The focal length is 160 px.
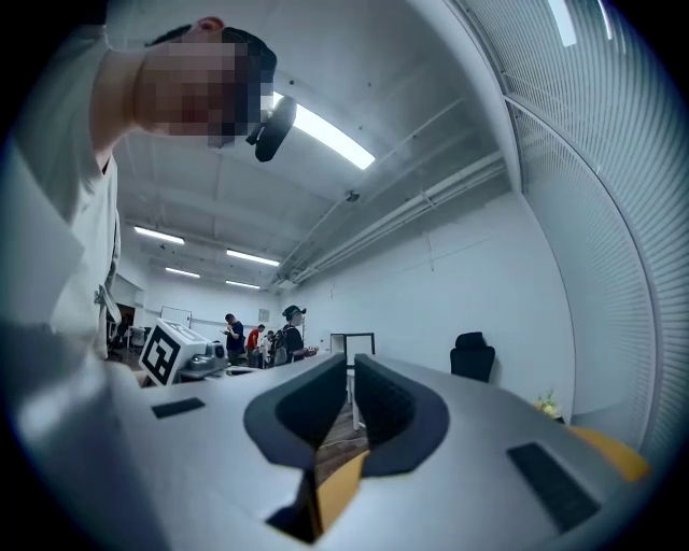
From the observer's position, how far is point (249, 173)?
7.807 ft

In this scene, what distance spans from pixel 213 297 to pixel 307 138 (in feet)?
20.220

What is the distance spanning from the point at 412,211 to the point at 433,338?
172.8 centimetres

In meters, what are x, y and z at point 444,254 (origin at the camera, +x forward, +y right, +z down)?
(2.060, 1.320, -0.260)

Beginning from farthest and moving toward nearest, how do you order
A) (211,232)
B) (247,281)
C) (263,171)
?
(247,281), (211,232), (263,171)

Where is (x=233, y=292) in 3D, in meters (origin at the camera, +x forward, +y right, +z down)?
(5.430, -4.412, 0.724)

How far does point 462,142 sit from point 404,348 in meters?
3.110

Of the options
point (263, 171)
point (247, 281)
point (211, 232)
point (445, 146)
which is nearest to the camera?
point (445, 146)

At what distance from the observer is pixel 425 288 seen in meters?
2.181

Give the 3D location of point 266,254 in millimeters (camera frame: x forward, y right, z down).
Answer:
(4758, -2575, -588)

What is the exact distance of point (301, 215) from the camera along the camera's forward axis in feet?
11.465

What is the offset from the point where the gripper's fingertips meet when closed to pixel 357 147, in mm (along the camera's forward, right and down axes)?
(1267, 98, -1291)

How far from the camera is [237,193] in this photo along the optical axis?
2.699 metres

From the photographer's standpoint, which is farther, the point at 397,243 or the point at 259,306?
the point at 259,306

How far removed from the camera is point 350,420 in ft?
6.803

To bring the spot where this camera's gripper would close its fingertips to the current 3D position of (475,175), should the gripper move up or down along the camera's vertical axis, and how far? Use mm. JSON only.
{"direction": "up", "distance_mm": 1175}

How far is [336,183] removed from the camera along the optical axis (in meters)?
2.683

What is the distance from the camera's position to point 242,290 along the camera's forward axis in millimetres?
5613

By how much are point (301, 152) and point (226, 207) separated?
7.133ft

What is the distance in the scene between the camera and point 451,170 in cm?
188.8

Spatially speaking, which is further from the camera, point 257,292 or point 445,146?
point 257,292

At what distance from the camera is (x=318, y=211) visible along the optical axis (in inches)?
134.21

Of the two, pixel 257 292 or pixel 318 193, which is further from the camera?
pixel 257 292

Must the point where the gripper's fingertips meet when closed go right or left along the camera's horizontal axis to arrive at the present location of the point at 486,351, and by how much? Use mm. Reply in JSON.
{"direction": "right", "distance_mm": 1419}

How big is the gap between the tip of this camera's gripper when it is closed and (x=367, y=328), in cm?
294.1

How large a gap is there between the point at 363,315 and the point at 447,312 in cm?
155.2

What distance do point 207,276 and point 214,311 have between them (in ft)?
4.389
